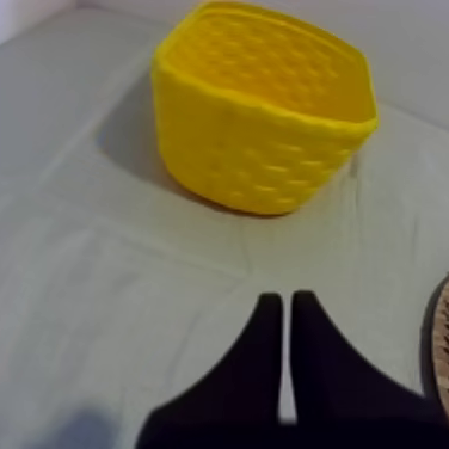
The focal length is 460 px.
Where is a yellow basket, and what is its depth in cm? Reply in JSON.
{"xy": [262, 86], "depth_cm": 53.8}
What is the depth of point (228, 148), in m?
0.366
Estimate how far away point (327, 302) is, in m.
0.384
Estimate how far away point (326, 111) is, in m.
0.501
